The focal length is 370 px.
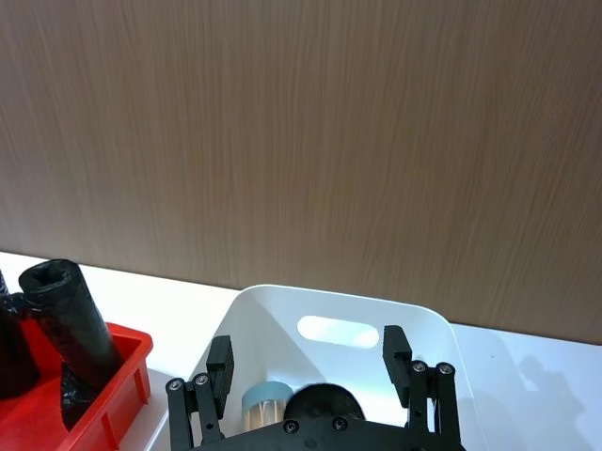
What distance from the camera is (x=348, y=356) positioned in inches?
14.64

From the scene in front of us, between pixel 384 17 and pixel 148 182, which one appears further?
pixel 148 182

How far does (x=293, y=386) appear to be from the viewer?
15.18 inches

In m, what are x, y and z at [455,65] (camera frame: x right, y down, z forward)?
(0.153, -0.158, 0.360)

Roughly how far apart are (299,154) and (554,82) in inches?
10.32

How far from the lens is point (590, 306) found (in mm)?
446

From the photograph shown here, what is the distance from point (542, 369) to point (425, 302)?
0.486 feet

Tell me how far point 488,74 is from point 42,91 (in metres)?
0.514

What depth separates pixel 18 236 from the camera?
57.4 centimetres

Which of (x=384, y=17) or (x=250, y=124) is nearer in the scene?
(x=384, y=17)

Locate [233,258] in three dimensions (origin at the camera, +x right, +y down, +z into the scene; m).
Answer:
(-0.091, 0.046, 0.517)

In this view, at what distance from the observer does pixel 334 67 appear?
0.383 meters

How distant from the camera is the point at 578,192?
0.390 m

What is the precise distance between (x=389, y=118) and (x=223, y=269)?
0.989 feet

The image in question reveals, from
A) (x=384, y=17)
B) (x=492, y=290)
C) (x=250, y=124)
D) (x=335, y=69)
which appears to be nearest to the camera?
(x=384, y=17)

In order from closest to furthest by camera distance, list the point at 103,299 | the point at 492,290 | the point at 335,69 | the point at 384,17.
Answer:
the point at 384,17
the point at 335,69
the point at 492,290
the point at 103,299

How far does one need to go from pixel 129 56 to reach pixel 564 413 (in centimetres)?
60.9

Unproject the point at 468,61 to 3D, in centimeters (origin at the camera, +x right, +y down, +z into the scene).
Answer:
(16.5, -16.0, 35.7)

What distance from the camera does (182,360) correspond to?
1.375ft

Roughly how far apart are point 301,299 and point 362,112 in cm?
20.8

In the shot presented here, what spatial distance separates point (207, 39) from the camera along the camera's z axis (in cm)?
39.4

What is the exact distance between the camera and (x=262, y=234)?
19.30 inches
